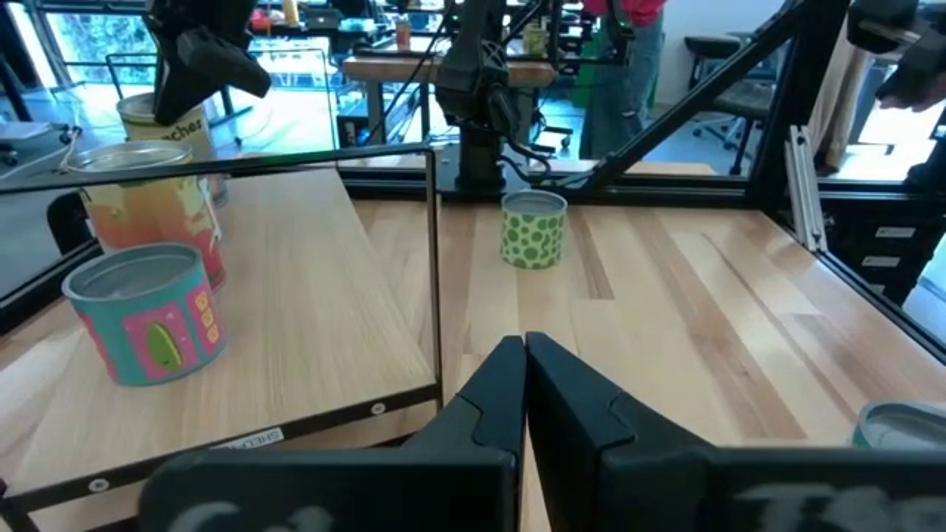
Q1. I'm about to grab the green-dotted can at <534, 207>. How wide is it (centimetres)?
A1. 5.6cm

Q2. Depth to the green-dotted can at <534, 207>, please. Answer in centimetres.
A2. 47.6cm

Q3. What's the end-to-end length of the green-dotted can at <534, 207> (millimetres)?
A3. 79mm

